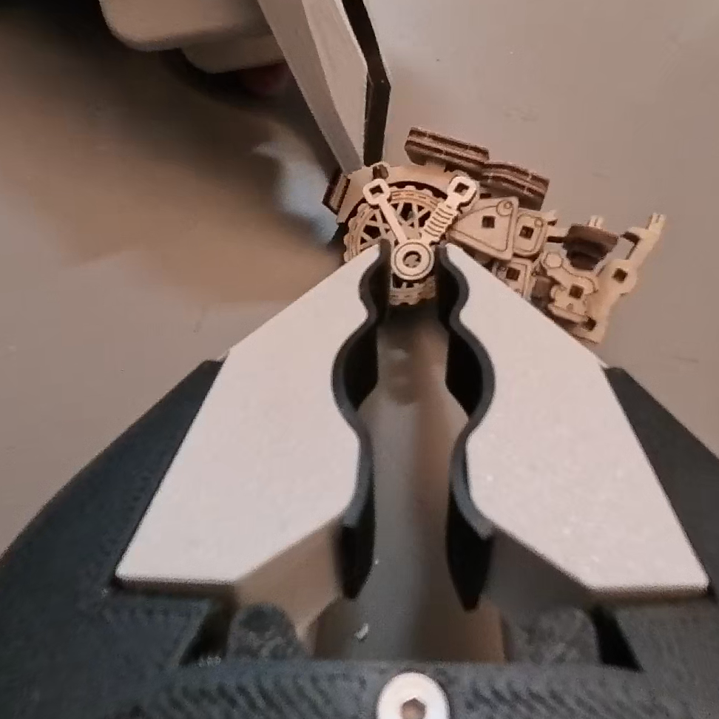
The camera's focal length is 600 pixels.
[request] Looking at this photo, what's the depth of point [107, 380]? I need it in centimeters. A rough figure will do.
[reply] around 16 cm
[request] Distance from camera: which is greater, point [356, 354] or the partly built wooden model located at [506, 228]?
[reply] the partly built wooden model located at [506, 228]
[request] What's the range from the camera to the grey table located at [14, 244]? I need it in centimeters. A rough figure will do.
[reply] around 17 cm
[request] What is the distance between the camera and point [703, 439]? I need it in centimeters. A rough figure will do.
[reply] around 17 cm
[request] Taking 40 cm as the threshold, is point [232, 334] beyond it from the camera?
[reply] nope
